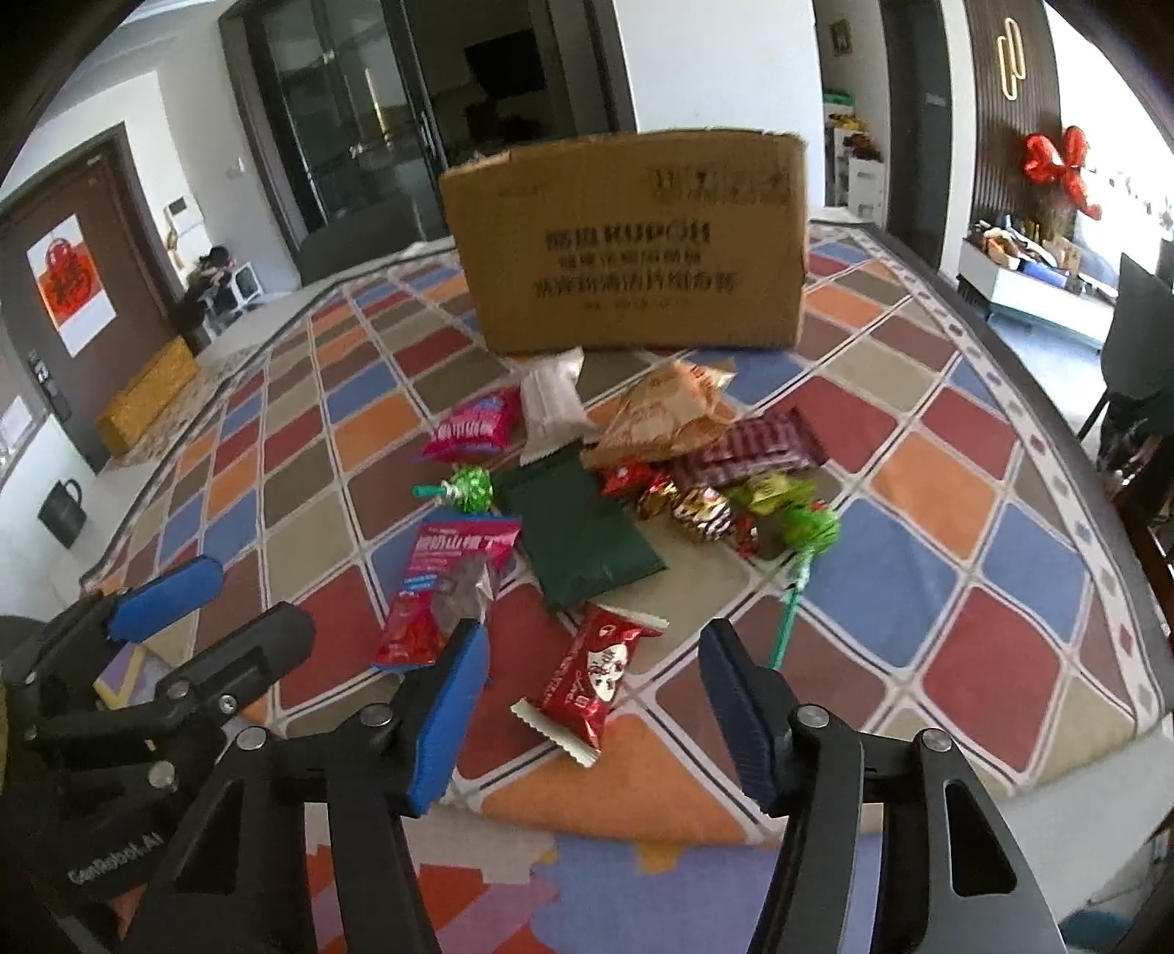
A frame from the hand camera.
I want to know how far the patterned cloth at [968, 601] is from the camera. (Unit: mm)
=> 147 mm
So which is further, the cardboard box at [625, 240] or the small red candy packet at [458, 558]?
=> The cardboard box
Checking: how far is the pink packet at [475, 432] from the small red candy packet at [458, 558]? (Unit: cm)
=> 7.4 cm
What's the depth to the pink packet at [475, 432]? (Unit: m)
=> 0.233 m
